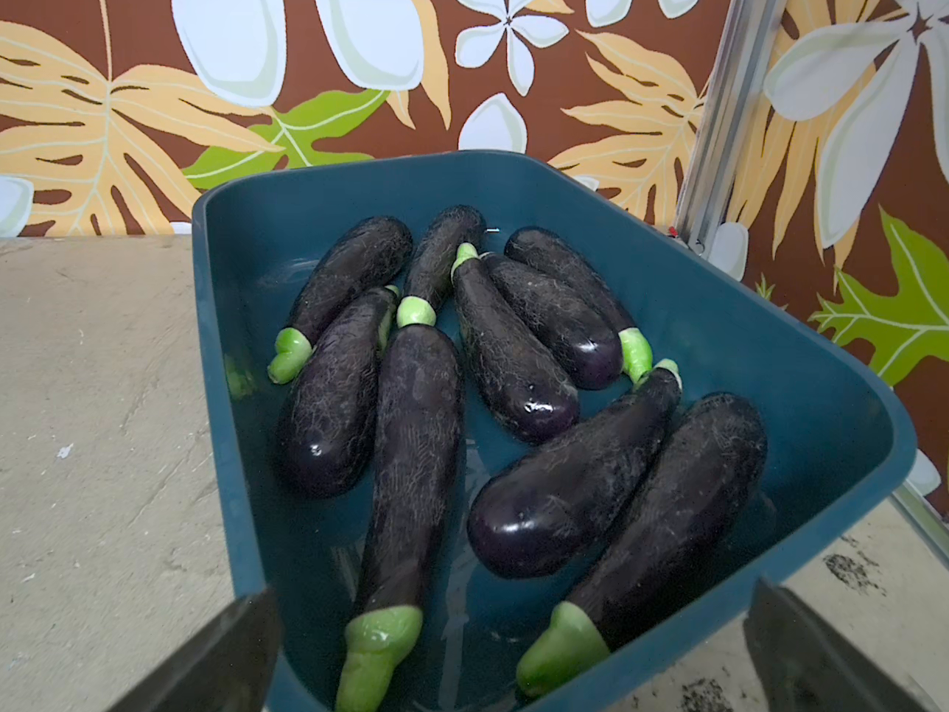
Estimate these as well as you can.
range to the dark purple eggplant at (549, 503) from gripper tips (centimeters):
10.0
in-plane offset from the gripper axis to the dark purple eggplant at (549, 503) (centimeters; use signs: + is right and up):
(1.4, -5.2)
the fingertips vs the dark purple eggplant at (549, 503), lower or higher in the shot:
lower
